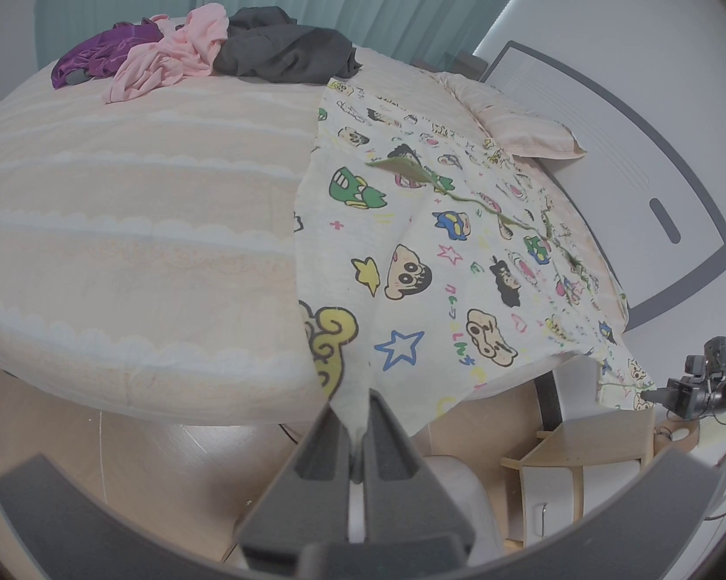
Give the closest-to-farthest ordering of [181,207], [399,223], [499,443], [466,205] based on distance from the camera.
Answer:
[181,207] < [399,223] < [466,205] < [499,443]

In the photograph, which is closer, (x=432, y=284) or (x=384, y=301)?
(x=384, y=301)

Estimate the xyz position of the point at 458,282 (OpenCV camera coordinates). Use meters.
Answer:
(0.077, -0.005, 0.178)

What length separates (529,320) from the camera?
0.648ft

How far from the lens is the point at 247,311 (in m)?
0.120

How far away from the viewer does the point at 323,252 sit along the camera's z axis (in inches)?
5.41

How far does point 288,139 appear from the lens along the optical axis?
19.8cm

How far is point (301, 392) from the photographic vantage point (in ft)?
0.408

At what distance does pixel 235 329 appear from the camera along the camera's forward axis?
0.114 metres

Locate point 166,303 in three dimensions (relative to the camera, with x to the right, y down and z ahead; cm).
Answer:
(-10.8, 0.9, 10.1)

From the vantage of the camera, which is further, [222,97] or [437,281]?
[222,97]

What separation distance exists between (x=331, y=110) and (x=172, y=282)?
0.286 metres

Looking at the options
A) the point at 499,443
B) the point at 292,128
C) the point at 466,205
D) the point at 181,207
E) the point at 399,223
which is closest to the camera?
the point at 181,207

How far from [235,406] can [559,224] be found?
0.651m

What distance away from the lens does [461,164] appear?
326 mm

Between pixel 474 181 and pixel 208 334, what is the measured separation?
1.257 feet

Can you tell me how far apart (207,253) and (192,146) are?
0.411 ft

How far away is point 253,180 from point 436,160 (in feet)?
0.844

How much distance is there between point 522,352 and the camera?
173 mm

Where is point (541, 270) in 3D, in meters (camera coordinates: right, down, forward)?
(0.251, -0.024, 0.272)

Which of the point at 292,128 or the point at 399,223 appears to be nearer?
the point at 399,223

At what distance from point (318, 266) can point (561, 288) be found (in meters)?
0.350

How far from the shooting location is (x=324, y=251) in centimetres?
13.8
